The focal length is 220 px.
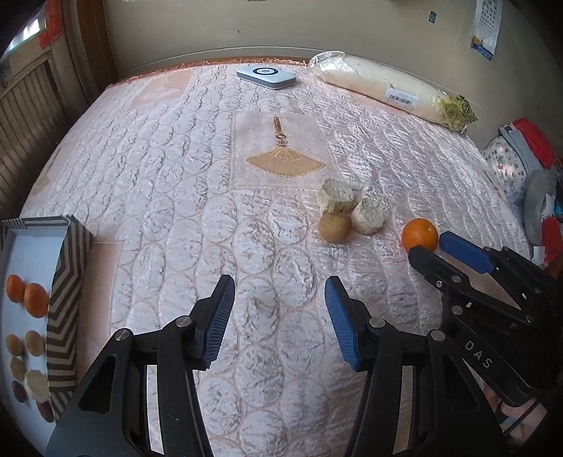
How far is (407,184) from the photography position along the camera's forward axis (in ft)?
0.673

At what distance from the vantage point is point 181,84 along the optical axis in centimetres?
29.1

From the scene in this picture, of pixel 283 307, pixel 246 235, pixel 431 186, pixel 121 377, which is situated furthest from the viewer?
pixel 431 186

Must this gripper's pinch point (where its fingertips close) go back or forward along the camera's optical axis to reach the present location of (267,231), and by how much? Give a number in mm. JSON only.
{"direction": "forward", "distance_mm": 35}

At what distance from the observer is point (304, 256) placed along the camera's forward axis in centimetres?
15.8

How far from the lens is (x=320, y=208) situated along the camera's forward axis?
17.7 cm

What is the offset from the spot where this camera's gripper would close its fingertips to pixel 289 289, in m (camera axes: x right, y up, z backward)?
(0.008, -0.006, -0.015)

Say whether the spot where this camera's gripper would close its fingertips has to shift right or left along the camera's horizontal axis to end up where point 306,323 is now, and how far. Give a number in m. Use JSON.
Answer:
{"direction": "right", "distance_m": 0.019}

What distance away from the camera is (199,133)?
8.66 inches

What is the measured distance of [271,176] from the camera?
7.63 inches

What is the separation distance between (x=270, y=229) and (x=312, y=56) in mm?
628

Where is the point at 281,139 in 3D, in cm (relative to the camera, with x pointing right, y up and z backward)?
(0.3, 10.0, -22.3)

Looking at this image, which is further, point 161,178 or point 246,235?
point 161,178

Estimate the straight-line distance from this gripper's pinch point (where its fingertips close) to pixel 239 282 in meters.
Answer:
0.031

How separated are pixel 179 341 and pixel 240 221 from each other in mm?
113

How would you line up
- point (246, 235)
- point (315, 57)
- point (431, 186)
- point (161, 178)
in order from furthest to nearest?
point (315, 57)
point (431, 186)
point (161, 178)
point (246, 235)

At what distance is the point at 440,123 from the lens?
0.284 metres

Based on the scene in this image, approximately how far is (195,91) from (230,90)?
0.059 m

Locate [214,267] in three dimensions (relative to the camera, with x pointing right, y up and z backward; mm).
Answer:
(-45, -27, -148)

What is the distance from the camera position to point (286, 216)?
174 mm

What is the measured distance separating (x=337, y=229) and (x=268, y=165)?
0.308 ft

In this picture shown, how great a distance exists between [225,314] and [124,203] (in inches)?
6.09

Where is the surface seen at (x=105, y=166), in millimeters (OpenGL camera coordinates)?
(-210, 77, -192)

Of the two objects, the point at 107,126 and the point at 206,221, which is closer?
the point at 206,221

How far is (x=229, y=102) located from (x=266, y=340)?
28.6 cm

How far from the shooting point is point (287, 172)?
0.197 metres
